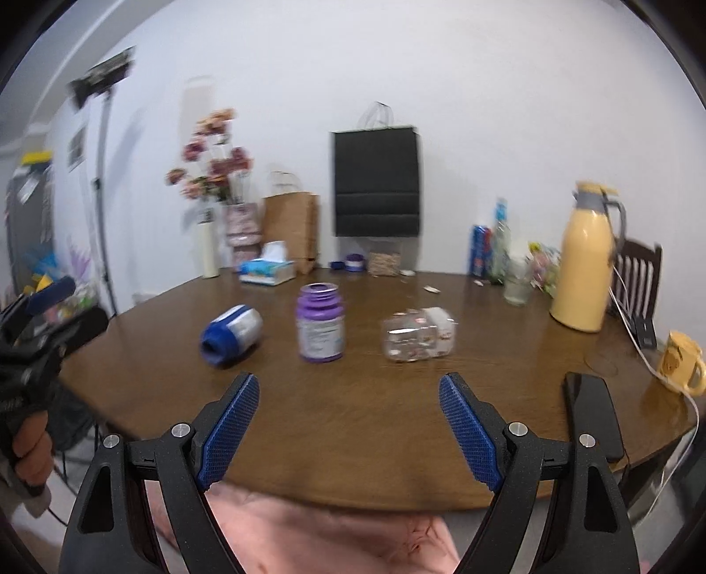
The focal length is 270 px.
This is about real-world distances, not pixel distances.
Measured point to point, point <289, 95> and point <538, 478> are 107.4 cm apart.
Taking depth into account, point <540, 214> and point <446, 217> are 35.0 cm apart.
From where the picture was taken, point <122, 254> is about 113.4 cm away.
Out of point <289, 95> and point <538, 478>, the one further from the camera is point <289, 95>.
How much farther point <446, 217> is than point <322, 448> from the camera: 58.4 cm.
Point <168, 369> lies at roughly 32.5 cm from the camera.
